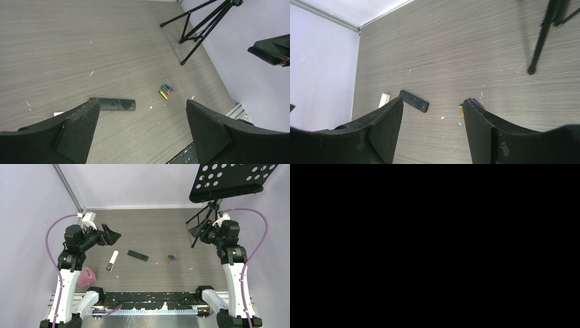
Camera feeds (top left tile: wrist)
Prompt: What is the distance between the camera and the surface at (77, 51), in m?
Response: roughly 0.494 metres

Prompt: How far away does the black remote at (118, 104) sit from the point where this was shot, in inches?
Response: roughly 19.1 inches

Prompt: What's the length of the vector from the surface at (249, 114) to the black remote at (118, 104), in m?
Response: roughly 0.745 metres

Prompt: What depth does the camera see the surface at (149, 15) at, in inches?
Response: roughly 29.0 inches

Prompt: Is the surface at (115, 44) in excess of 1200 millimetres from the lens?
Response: no

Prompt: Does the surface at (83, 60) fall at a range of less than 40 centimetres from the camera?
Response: no

